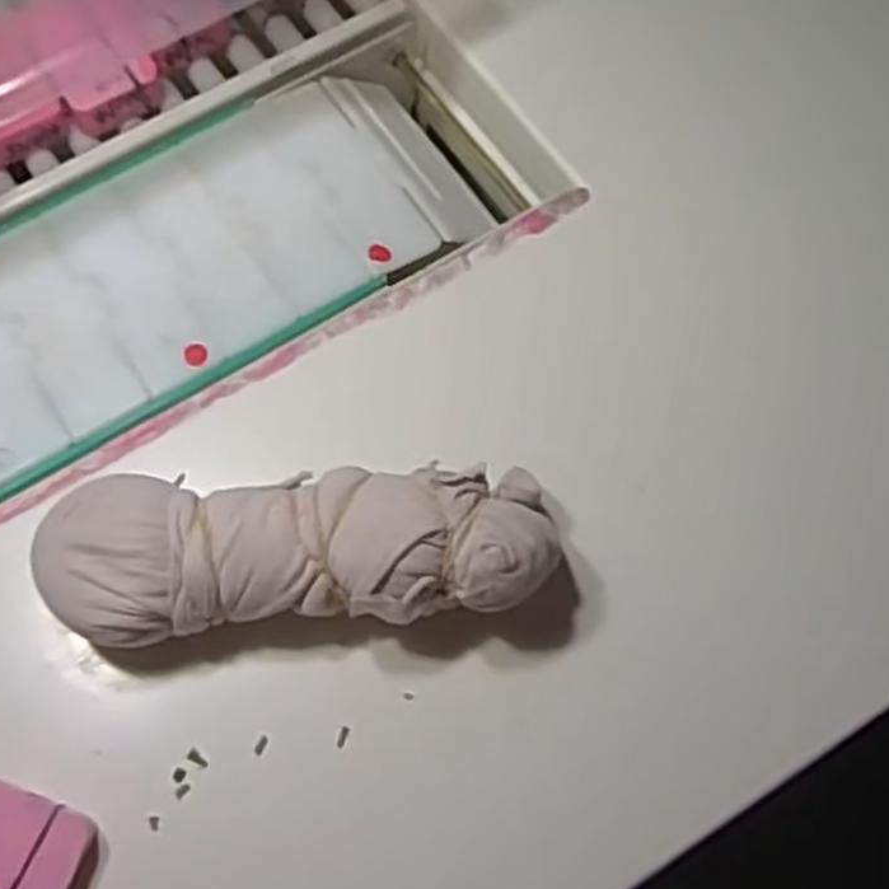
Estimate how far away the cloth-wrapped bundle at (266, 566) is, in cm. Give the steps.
Edges: (30, 566), (565, 550)
Physical size ≈ 20.5 cm
Size in pixels = √((565 - 30)² + (566 - 550)²) = 535 px
Focal length ≈ 1010 px
Depth = focal length · physical size / size in pixels = 1010 · 20.5 / 535 = 38.7 cm
